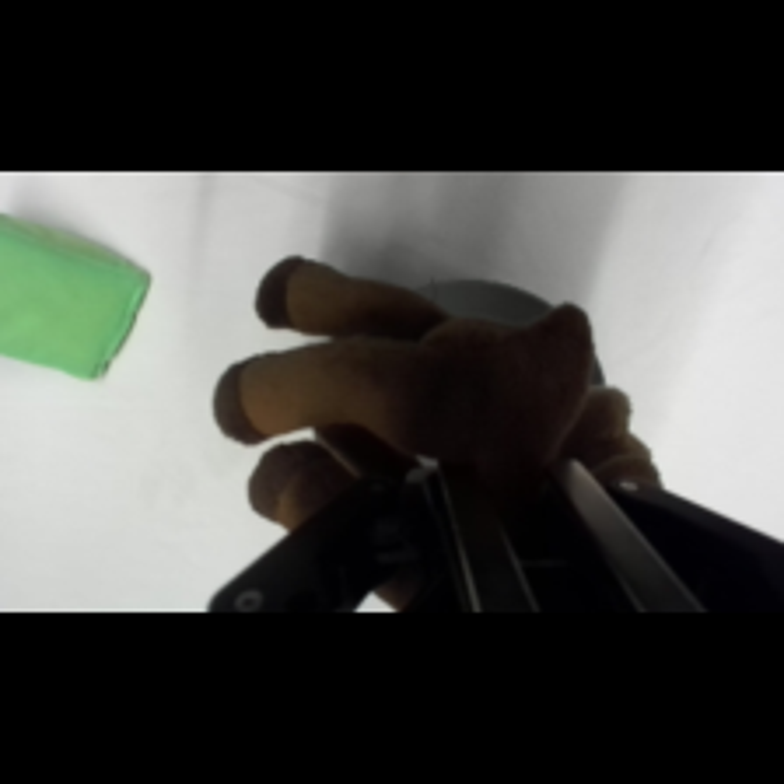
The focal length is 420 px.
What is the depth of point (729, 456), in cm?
32.9
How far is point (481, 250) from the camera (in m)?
0.28
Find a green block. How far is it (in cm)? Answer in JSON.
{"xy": [68, 302], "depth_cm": 25.0}
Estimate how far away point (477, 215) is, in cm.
27.5
